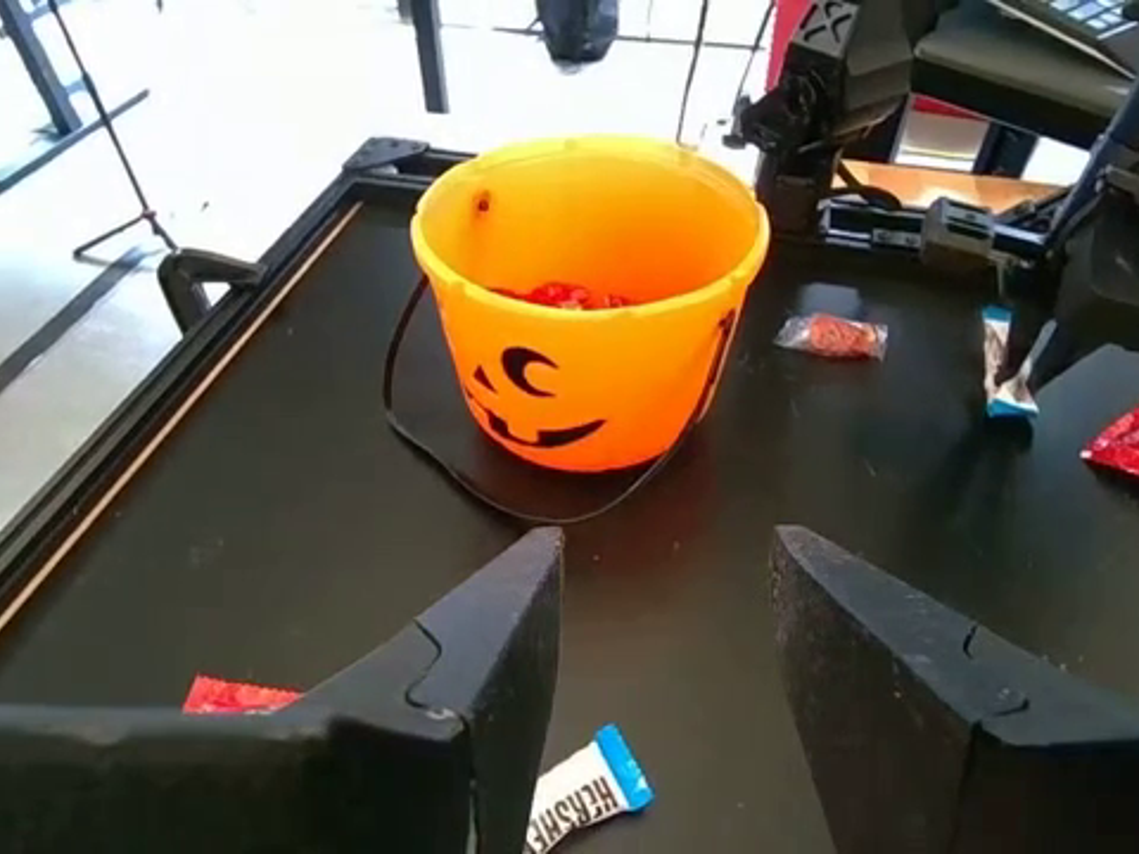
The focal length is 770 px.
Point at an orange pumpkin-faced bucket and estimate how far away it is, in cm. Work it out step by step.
Location: (615, 214)
Endpoints: (558, 141), (664, 449)
Size in the image = √((664 − 558)² + (449 − 141)²) = 326 px
Real size ≈ 19.0 cm
Distance = focal length × real size ÷ size in the image = 770 × 19.0 ÷ 326 = 44.9 cm
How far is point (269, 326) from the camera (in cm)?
54.1
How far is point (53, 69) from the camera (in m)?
2.544
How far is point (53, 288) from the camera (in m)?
2.000
